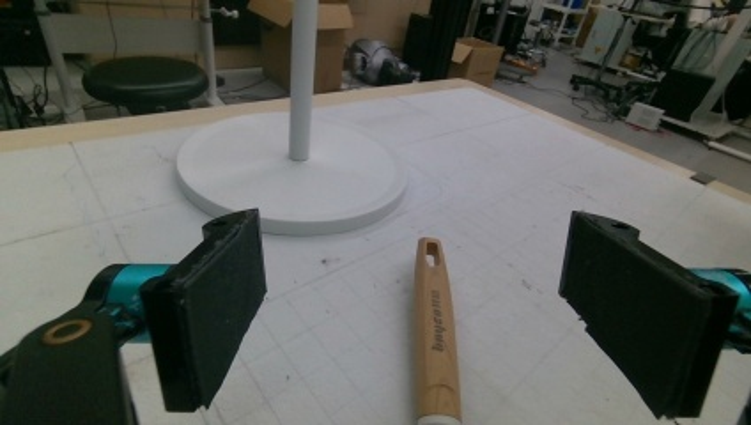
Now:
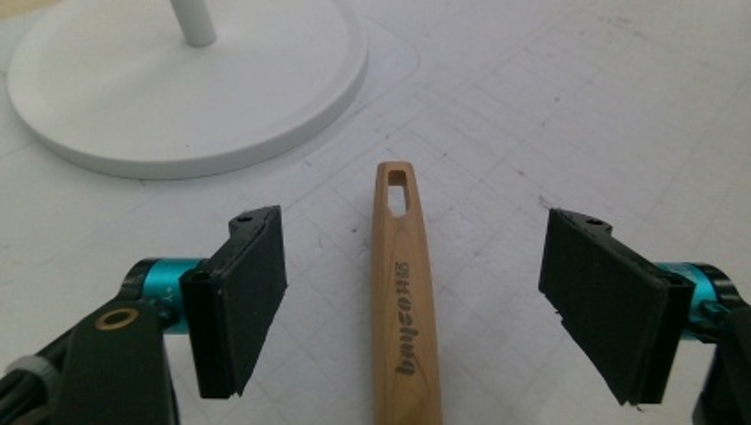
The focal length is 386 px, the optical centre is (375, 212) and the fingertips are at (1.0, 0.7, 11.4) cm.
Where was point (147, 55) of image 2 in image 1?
[263, 161]
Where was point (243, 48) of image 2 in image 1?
[326, 166]
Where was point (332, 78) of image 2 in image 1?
[385, 192]
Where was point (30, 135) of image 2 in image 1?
[184, 195]
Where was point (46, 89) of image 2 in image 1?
[200, 169]
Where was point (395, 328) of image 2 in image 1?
[431, 325]
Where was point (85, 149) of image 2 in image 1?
[224, 206]
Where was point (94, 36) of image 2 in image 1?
[230, 145]
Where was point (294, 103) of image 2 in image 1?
[360, 201]
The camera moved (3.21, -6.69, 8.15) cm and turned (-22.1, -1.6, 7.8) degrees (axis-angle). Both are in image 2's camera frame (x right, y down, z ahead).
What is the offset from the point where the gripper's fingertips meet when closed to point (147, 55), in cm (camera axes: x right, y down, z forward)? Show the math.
Match in image 1: (263, 161)
Lens distortion: small
Without the rotation = (263, 161) rotated by (22.1, 1.6, -7.8) degrees = (243, 12)
Shift in x = 243 - 147 = 96 px
Pixels from centre = 243 - 375 = -132 px
Depth = (focal length * move right - pixels from centre * move ahead) / shift = (386 * 3.21 - (-132) * 8.15) / 96 = (1239.06 - (-1075.8)) / 96 = 2314.86 / 96 = 24.1 cm
Right of the camera ≈ -14.4 cm
Down from the camera ≈ -9.9 cm
Offset = (right, down, depth) - fingertips = (-14.4, -9.9, 24.1) - (1.0, 0.7, 11.4) = (-15.4, -10.6, 12.7) cm
If I closed now, would that point be between the fingertips? no
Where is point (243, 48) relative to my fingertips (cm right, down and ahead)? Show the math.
Match in image 1: (326, 166)
Lens distortion: small
Without the rotation = (326, 166) rotated by (22.1, 1.6, -7.8) degrees = (314, 8)
Shift in x = 314 - 243 = 71 px
Pixels from centre = 314 - 375 = -61 px
Depth = (focal length * move right - pixels from centre * move ahead) / shift = (386 * 3.21 - (-61) * 8.15) / 71 = (1239.06 - (-497.15)) / 71 = 1736.21 / 71 = 24.5 cm
Right of the camera ≈ -8.5 cm
Down from the camera ≈ -10.5 cm
Offset = (right, down, depth) - fingertips = (-8.5, -10.5, 24.5) - (1.0, 0.7, 11.4) = (-9.5, -11.2, 13.1) cm
If I closed now, would that point be between the fingertips? no
